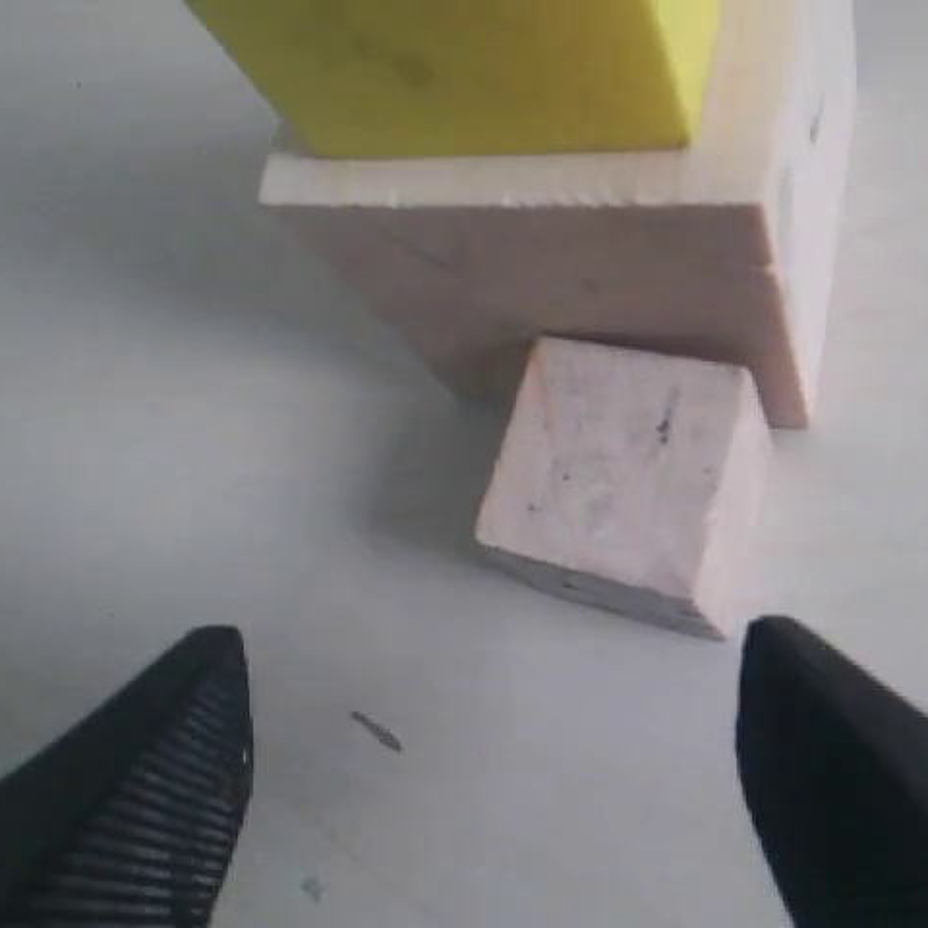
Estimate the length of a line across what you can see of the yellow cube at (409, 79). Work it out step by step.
Actual span ≈ 6.4 cm
Endpoints: (250, 79), (706, 79)
Span in pixels = 706 - 250 = 456 px
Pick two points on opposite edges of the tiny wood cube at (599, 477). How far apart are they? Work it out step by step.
Actual span ≈ 4.9 cm
Endpoints: (500, 459), (756, 508)
Span in pixels = sqrt((756 - 500)^2 + (508 - 459)^2) = 261 px
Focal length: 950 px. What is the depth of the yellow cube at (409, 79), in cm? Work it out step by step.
Depth = focal length * actual span / span in pixels = 950 * 6.4 / 456 = 13.3 cm
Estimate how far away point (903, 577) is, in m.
0.17
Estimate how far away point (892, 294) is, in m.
0.19
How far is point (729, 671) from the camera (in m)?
0.10
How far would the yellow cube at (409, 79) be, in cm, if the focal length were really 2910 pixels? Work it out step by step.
Depth = focal length * actual span / span in pixels = 2910 * 6.4 / 456 = 40.8 cm
